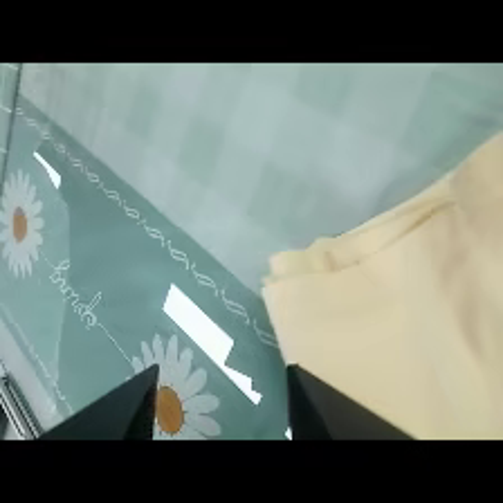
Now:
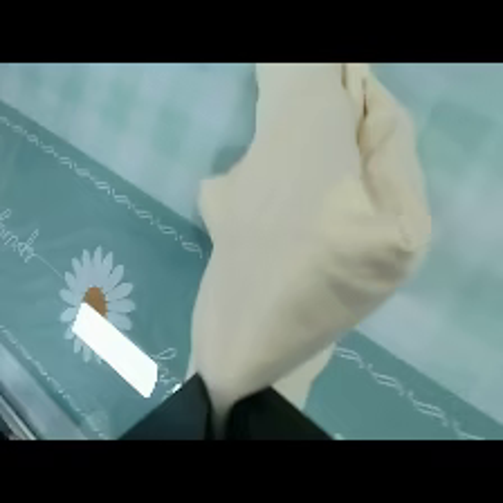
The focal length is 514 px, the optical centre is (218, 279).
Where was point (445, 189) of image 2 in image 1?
out of view
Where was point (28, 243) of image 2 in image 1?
[89, 307]
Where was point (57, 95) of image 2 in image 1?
[125, 128]
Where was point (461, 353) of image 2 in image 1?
out of view
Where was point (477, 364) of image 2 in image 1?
out of view
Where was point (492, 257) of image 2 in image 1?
out of view
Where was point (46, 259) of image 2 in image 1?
[110, 332]
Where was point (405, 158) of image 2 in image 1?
out of view
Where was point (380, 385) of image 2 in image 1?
out of view
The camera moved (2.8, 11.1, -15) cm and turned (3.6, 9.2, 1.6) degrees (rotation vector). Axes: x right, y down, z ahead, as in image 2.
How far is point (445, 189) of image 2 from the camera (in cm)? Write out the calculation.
Same point in image 1: out of view, so can't triangulate
Depth ≈ 32.6 cm
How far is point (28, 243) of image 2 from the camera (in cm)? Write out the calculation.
Same point in image 1: (89, 307)
Lens distortion: small
Without the rotation = (89, 307) rotated by (-3.6, -9.2, -1.6) degrees = (-3, 347)
Parallax in y = 347 - 243 = 104 px
Pixels from centre = 347 - 279 = 68 px
Depth = (focal length · move down - pixels from centre · move ahead) / parallax = (514 · 11.1 - 68 · (-15)) / 104 = (5705.4 - (-1020)) / 104 = 6725.4 / 104 = 64.7 cm
